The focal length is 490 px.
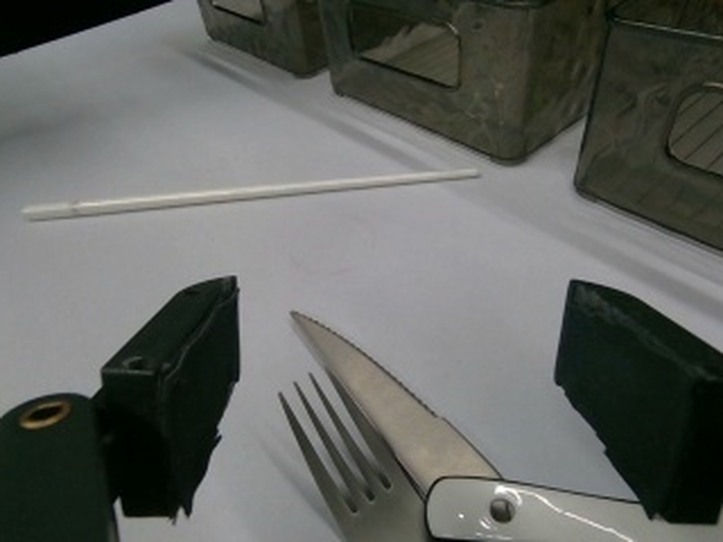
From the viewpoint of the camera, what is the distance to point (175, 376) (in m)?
0.066

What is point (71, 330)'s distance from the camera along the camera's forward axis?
0.205m

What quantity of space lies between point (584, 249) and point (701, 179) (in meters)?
0.047

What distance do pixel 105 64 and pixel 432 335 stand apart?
1.352 ft

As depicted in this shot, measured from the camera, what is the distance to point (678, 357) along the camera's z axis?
6.9 cm

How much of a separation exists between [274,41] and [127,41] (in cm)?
20.5

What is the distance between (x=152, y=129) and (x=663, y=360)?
13.17 inches

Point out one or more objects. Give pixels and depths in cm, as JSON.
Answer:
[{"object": "knife", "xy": [385, 400], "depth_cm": 16.4}, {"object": "chopstick", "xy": [245, 190], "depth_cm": 26.1}, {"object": "fork", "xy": [330, 452], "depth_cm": 15.2}]

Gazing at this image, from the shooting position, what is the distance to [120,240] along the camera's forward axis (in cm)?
24.6

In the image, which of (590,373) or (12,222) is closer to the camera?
(590,373)

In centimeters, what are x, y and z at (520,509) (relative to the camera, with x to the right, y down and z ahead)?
(4.0, 5.9, 12.2)

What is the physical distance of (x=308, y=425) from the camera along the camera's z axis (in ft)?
0.529

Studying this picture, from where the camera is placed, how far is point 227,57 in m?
0.400

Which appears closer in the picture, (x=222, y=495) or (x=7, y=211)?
(x=222, y=495)

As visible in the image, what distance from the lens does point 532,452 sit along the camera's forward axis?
0.146 m

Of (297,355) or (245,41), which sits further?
(245,41)

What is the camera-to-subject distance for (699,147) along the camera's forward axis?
23.6 cm

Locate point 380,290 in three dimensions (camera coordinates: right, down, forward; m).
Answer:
(0.008, 0.008, 0.200)
